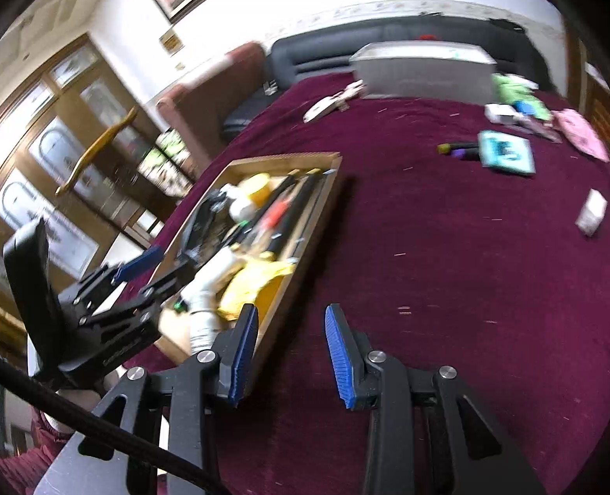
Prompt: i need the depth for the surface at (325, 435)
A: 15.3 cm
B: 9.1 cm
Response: A: 15.3 cm

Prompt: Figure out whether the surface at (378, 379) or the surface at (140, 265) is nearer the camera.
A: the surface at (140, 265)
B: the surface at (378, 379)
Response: B: the surface at (378, 379)

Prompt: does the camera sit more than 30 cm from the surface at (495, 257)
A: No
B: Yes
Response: A: No

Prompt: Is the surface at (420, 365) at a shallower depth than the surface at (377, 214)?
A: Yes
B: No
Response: A: Yes

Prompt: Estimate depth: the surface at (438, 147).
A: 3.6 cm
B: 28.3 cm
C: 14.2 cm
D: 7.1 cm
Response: B: 28.3 cm

